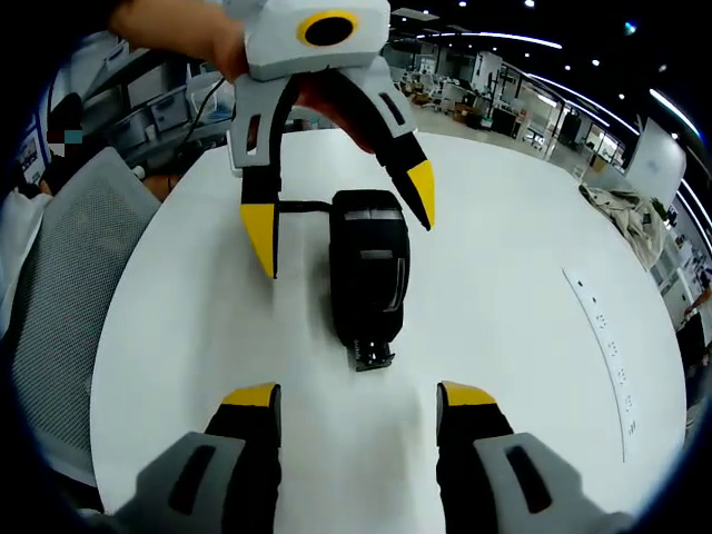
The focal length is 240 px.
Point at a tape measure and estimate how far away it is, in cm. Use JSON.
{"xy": [369, 272], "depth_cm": 12.2}
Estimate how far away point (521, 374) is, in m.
0.150
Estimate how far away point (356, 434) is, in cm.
12.5
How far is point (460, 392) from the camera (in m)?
0.086
